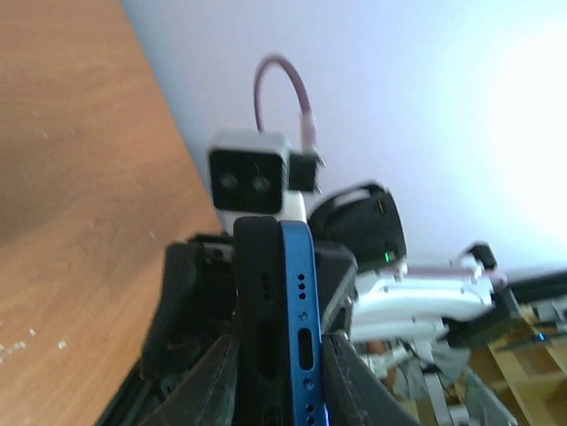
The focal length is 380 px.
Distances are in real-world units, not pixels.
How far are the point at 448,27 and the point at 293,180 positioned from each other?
1.806ft

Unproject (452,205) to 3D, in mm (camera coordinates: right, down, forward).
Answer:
(320, -14, 730)

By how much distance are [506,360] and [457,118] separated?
375.6 cm

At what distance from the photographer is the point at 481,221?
735 mm

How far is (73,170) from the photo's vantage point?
0.411 metres

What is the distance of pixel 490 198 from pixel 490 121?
145 mm

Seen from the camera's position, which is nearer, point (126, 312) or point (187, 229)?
point (126, 312)

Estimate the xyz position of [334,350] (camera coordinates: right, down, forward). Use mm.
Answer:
(11, 29, 80)

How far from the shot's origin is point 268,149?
0.643ft

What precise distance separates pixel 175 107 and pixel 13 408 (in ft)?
1.814

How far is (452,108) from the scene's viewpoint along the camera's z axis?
658 mm

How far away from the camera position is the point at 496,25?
60.0cm

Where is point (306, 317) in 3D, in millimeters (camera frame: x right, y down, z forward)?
(5, 24, 87)

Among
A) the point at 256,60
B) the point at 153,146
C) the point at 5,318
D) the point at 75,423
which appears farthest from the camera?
the point at 256,60

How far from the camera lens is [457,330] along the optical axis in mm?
446

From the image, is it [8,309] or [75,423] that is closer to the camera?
[8,309]

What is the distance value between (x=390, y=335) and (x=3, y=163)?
44.3cm

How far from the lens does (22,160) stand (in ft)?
1.154

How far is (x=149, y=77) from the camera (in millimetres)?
642

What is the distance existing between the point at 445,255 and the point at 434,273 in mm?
409

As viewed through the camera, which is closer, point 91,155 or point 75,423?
point 75,423

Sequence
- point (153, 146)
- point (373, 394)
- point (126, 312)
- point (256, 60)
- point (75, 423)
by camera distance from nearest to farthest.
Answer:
1. point (373, 394)
2. point (75, 423)
3. point (126, 312)
4. point (153, 146)
5. point (256, 60)

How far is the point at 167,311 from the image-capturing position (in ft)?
0.561
